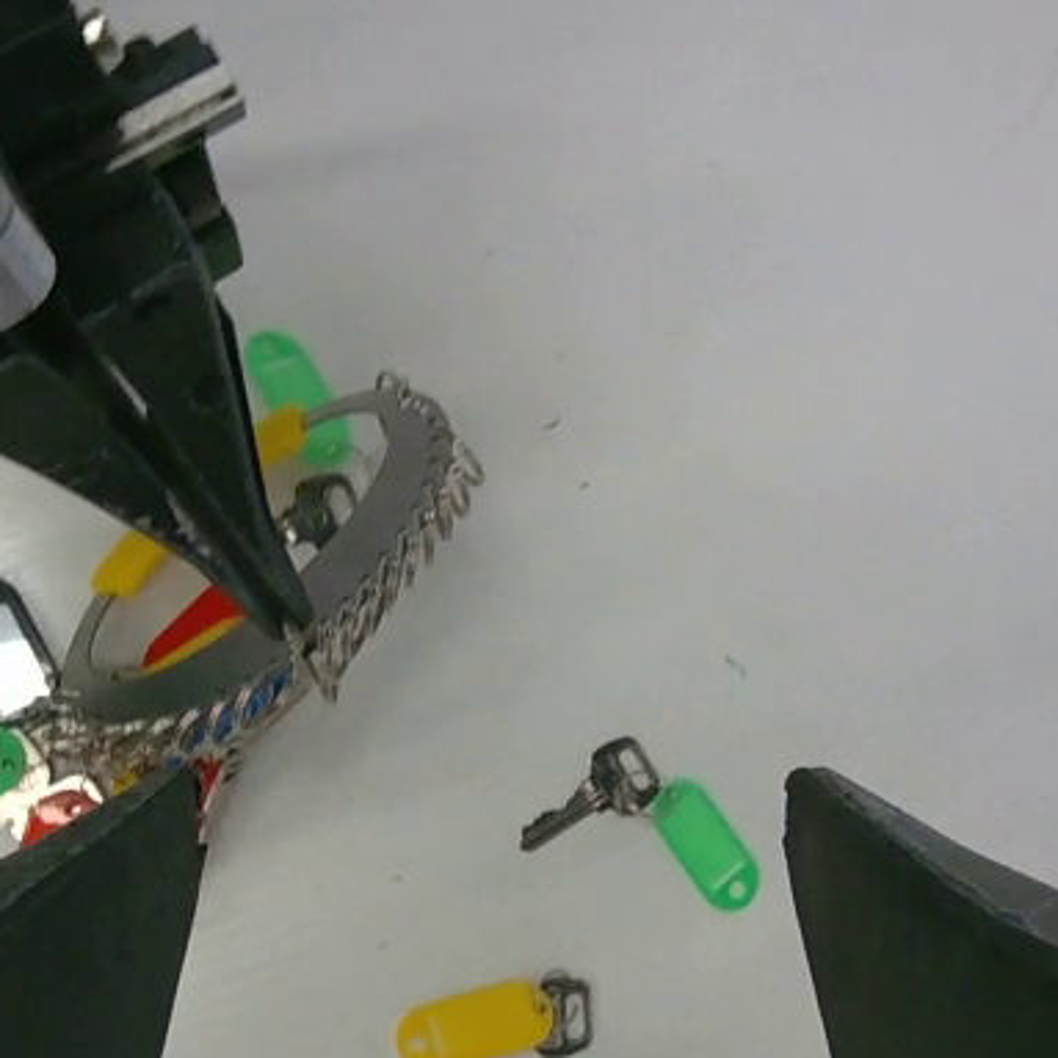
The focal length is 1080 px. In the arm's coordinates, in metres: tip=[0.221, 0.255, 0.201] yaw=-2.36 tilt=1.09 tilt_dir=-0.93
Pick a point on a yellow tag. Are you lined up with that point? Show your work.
Yellow tag: pixel (457, 1034)
Going straight down, the gripper lands at: (330, 830)
Offset right in the picture: about 0.038 m
Offset up in the picture: about -0.060 m
Picture right, in the arm's axes = (cos(yaw), sin(yaw)) = (cos(-2.36), sin(-2.36)) = (-0.710, -0.704)
Picture up, in the arm's axes = (-sin(yaw), cos(yaw)) = (0.704, -0.710)
Move = offset right * picture right + offset up * picture up = 0.038 * (-0.710, -0.704) + (-0.060) * (0.704, -0.710) = (-0.069, 0.016) m
Target = tip + move = (0.221, 0.255) + (-0.069, 0.016) = (0.152, 0.271) m
Length of the move = sqrt((-0.069)^2 + 0.016^2) = 0.071 m
Lined up (within 0.02 m)? 0.071 >= 0.02, so no
